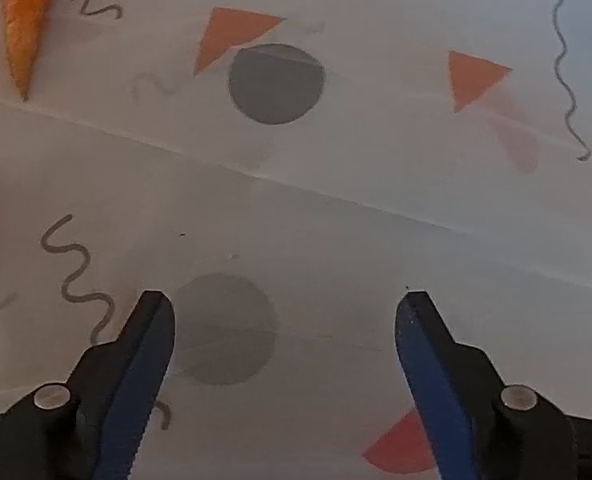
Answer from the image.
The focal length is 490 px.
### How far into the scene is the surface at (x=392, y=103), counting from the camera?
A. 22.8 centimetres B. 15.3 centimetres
B

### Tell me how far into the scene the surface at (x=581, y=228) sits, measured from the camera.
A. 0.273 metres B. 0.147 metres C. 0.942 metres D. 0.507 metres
B

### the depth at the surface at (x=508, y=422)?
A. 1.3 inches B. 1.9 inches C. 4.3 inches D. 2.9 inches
D

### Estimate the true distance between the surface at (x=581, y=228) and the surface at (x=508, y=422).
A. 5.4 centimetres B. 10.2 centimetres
B

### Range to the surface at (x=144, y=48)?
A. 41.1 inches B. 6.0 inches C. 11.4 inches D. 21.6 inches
B

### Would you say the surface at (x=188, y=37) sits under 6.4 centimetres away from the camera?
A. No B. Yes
A

